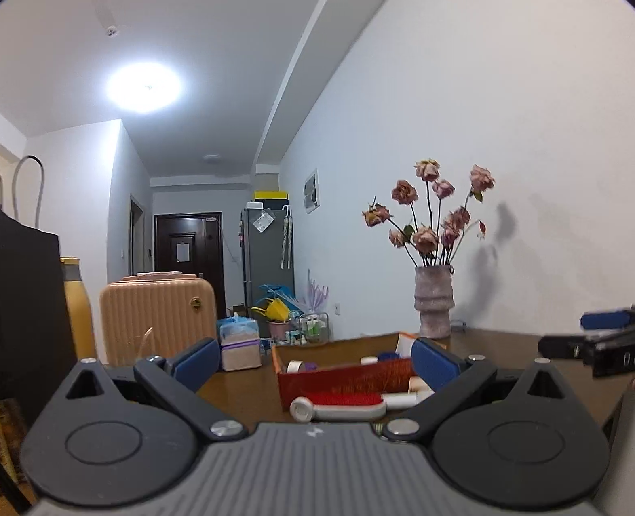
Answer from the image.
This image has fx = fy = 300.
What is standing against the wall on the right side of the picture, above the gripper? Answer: It is a vase holding dried-looking pink flowers.
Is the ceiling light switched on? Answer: Yes, it is on.
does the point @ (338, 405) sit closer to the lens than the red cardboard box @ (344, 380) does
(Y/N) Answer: Y
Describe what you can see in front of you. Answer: My gripper is in front of a brown surface holding an open red box, a red-and-white item with a handle, a vase of flowers and a ribbed tan case. Behind them is a white-walled room with a bright ceiling light, a tall gray refrigerator and a dark door.
